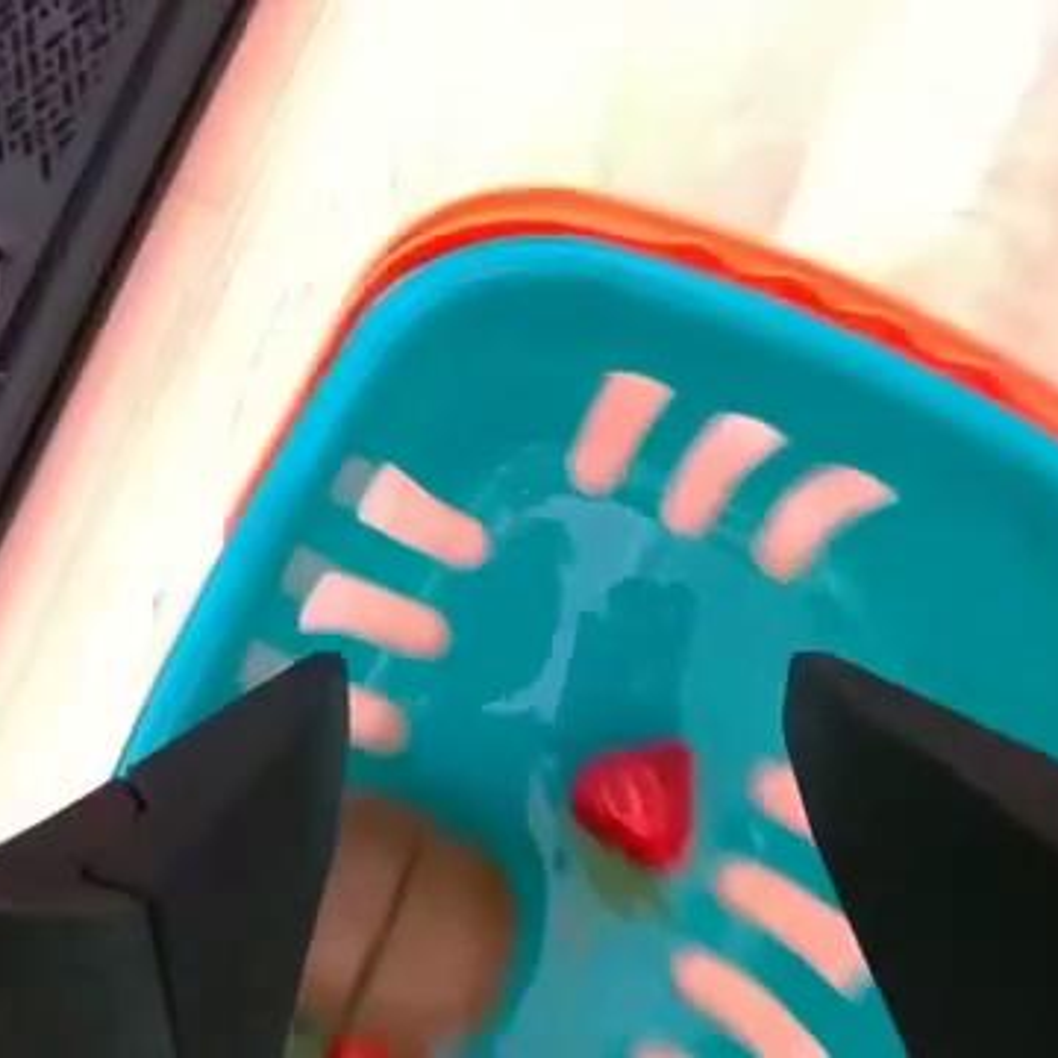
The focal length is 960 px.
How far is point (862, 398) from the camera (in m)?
0.17
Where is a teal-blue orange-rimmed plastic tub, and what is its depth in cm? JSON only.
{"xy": [630, 486], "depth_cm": 24.8}
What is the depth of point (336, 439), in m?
0.16
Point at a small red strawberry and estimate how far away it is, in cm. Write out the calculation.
Location: (636, 780)
Opposite edges: (574, 805), (692, 805)
Apparent size = 692 − 574 = 118 px
True size ≈ 2.8 cm
Depth = focal length × true size / apparent size = 960 × 2.8 / 118 = 22.8 cm
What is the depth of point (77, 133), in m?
0.25
